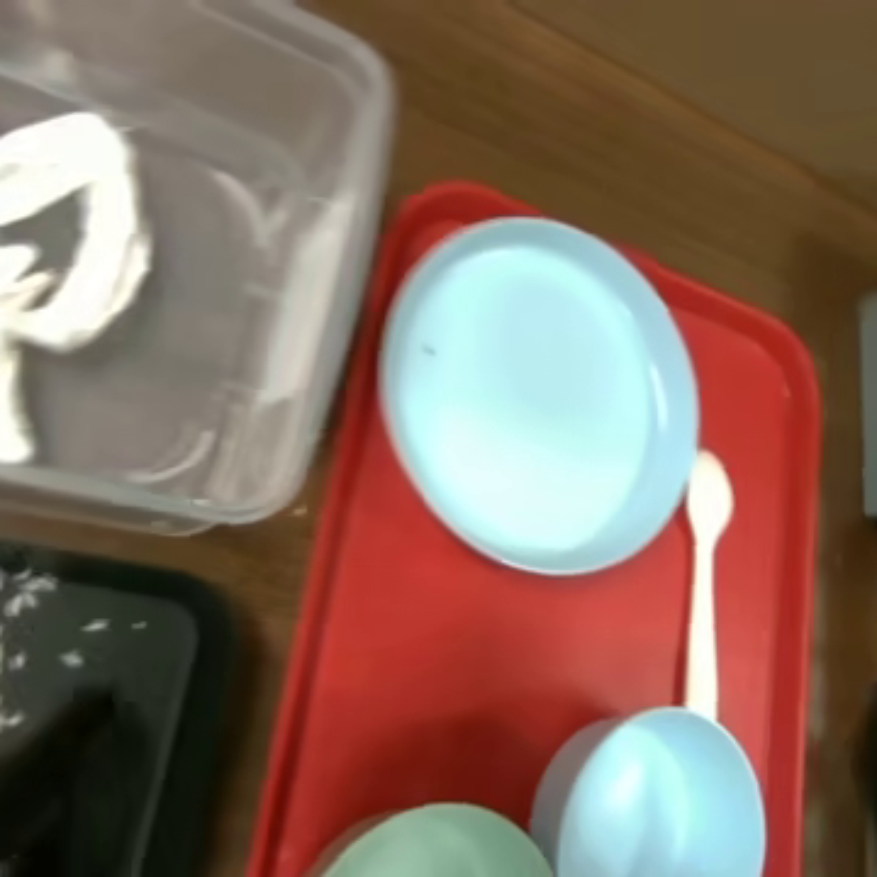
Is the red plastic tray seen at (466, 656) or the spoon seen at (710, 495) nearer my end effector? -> I'd say the red plastic tray.
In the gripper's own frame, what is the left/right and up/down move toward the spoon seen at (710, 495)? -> You'd move 4.7 inches right and 6.1 inches down.
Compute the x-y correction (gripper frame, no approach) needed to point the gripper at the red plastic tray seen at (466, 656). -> Move 0.7 inches left and 7.3 inches down.
